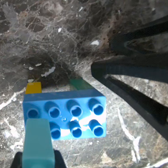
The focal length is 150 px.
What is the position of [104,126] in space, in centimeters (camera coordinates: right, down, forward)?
(1.3, 3.1, 13.0)

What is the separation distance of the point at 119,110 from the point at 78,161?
77 millimetres

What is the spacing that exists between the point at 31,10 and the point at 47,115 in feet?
0.338

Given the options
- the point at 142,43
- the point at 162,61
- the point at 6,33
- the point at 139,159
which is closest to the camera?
the point at 162,61

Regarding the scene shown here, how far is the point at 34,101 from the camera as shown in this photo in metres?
0.110

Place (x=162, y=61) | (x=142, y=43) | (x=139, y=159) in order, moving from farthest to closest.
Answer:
1. (x=139, y=159)
2. (x=142, y=43)
3. (x=162, y=61)

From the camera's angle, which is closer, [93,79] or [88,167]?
[93,79]

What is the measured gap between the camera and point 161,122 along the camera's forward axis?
131mm

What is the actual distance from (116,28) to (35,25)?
0.286ft

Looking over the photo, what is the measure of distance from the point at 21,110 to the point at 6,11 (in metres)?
0.104

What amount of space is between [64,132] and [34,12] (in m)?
0.114

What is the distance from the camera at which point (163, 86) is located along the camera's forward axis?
0.681ft

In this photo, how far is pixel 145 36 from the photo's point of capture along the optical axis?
0.155m

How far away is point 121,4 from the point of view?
0.172m

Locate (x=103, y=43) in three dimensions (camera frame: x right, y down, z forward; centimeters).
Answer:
(1.9, -4.1, 17.6)

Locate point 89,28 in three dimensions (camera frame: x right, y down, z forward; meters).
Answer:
(0.004, -0.056, 0.168)

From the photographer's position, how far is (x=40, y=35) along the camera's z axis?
0.153 metres

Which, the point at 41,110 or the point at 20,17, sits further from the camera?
the point at 20,17

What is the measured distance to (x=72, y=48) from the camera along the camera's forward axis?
167mm

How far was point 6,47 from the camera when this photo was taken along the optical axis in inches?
5.71

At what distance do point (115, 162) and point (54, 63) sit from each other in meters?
0.139

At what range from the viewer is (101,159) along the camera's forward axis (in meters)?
0.209

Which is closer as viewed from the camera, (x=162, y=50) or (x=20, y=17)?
(x=20, y=17)
